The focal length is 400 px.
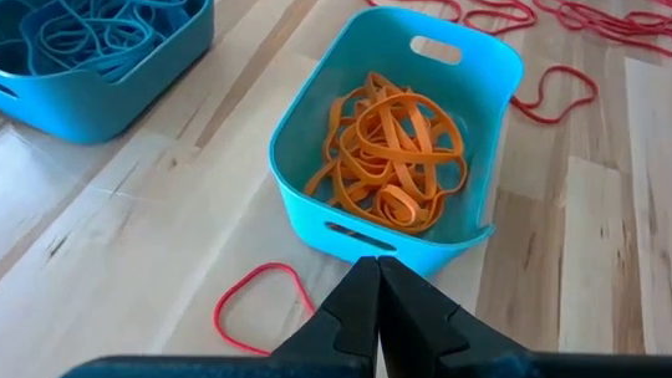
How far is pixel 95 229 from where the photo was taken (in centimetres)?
21.3

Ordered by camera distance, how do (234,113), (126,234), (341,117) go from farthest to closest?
(234,113), (341,117), (126,234)

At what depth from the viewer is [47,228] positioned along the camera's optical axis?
21.1 cm

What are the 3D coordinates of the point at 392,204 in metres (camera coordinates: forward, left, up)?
(0.214, -0.030, -0.008)

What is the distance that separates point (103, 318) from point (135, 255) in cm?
3.3

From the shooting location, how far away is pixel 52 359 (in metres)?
0.175

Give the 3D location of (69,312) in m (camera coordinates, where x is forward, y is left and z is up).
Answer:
(0.187, 0.125, -0.058)

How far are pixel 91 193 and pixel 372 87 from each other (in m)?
0.175

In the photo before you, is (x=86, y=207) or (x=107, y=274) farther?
(x=86, y=207)

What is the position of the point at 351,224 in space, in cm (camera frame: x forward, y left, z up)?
(16.5, -0.6, -1.5)

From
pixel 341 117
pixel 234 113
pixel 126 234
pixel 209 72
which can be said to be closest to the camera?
pixel 126 234

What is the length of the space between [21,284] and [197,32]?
0.179 m

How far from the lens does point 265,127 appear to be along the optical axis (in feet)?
0.868

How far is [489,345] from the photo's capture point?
0.194 feet

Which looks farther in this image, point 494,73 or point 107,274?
point 494,73

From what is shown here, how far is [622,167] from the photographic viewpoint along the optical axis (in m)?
0.271

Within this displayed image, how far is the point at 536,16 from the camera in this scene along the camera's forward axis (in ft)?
1.222

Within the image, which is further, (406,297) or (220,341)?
(220,341)

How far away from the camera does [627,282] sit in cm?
21.9

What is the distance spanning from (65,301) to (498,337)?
202 millimetres

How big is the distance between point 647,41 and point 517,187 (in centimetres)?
24.3

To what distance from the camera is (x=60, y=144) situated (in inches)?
9.54

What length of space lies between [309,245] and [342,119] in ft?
0.254
